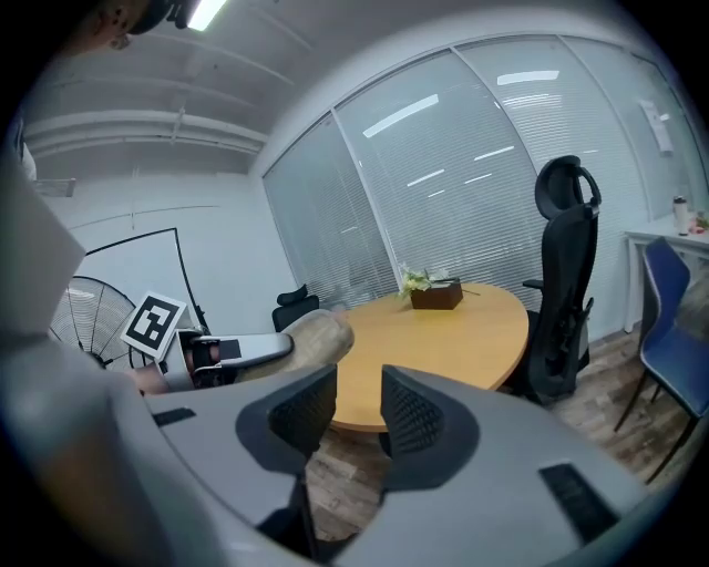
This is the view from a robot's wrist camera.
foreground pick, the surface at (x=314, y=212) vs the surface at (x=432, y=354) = The surface at (x=432, y=354)
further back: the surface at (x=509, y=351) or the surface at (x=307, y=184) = The surface at (x=307, y=184)
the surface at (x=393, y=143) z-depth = 0.93 m
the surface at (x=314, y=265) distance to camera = 1.56 m
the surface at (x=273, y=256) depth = 1.71 m
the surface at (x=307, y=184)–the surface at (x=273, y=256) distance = 0.84 m
